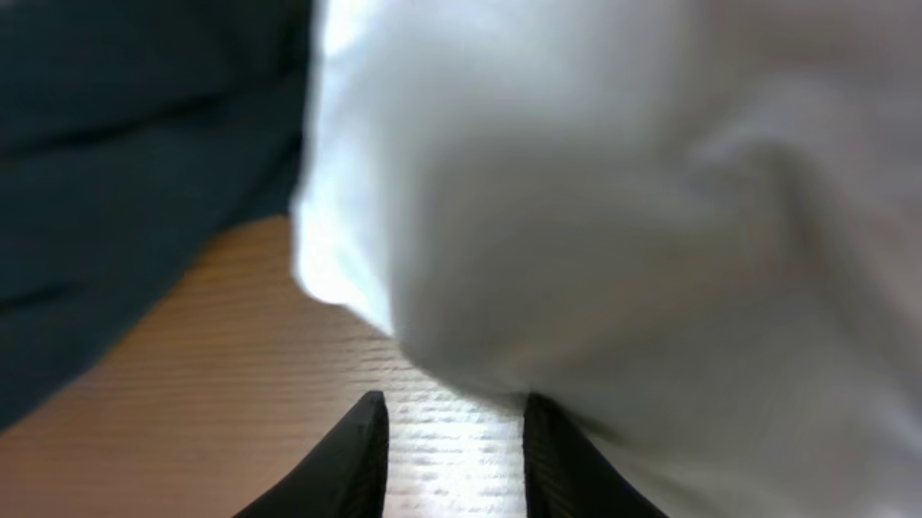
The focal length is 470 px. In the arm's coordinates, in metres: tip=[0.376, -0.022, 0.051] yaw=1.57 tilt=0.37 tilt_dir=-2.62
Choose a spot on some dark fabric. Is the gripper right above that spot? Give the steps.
Dark fabric: at (177, 98)
Going straight down, the gripper lands at: (493, 343)
Offset right in the image: about -0.110 m
Offset up in the image: about 0.082 m
Image right, in the arm's axes = (cos(yaw), sin(yaw)) = (cos(1.57), sin(1.57)) = (0.001, 1.000)
Image up, in the arm's axes = (-sin(yaw), cos(yaw)) = (-1.000, 0.001)
Move = offset right * image right + offset up * image up = -0.110 * (0.001, 1.000) + 0.082 * (-1.000, 0.001) = (-0.082, -0.110) m
New position = tip + move = (0.376, -0.022) + (-0.082, -0.110) = (0.294, -0.132) m
Length of the move = sqrt((-0.082)^2 + (-0.110)^2) = 0.137 m
Lined up (within 0.02 m)? 0.137 >= 0.02, so no
